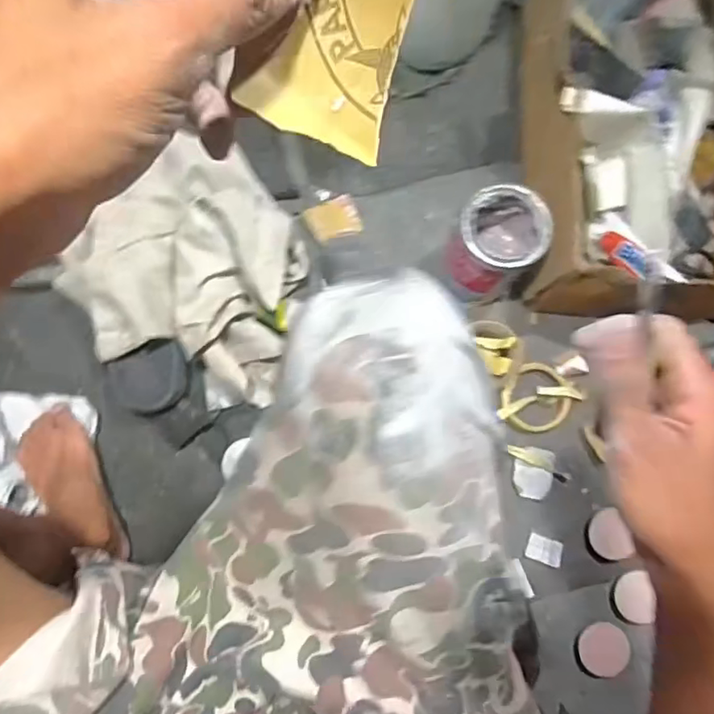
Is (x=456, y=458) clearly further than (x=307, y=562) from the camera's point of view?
No

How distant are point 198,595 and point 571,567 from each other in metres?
0.530

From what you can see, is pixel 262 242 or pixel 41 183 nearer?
pixel 41 183

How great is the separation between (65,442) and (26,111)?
2.022 ft

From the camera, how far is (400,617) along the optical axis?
301 mm

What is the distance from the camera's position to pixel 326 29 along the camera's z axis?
8.08 inches

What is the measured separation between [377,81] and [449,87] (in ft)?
2.419

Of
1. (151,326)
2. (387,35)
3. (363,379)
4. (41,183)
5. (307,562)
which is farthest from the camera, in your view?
(151,326)

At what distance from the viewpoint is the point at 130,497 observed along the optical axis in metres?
0.699

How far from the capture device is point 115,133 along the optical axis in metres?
0.153

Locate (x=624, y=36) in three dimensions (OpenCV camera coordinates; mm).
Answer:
(353, -419, 844)

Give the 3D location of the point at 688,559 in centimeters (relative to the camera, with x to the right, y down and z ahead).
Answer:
(16.0, 10.1, 27.6)

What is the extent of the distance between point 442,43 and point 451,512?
77.4 centimetres

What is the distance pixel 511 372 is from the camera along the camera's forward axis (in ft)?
2.521

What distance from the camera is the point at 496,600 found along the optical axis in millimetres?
327

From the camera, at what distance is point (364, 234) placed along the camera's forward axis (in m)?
0.828

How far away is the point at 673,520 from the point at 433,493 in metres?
0.115

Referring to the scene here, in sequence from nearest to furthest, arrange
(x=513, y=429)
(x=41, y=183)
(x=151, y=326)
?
1. (x=41, y=183)
2. (x=151, y=326)
3. (x=513, y=429)

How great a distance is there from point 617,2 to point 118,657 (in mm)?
972

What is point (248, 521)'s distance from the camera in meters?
0.361

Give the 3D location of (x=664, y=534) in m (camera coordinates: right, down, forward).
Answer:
(0.150, 0.089, 0.279)

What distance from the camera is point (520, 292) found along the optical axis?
80.1 centimetres

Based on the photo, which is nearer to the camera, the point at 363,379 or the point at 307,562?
the point at 363,379
